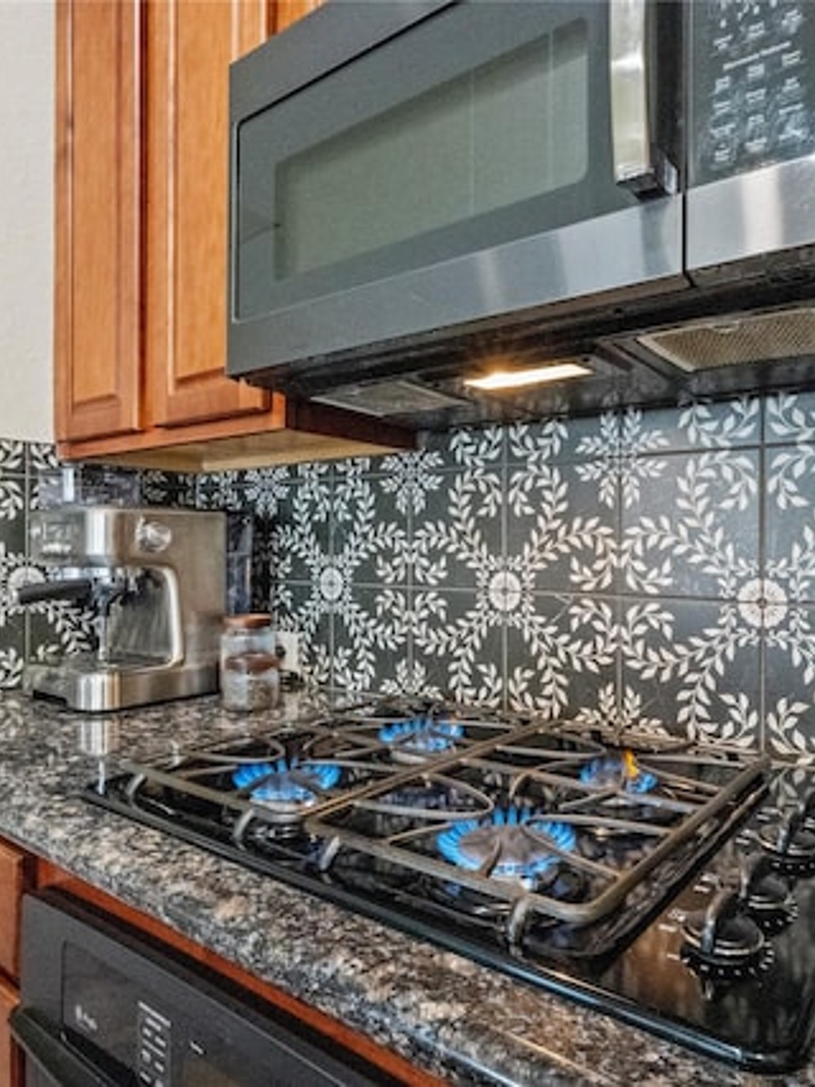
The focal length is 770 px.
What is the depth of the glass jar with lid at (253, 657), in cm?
125.5
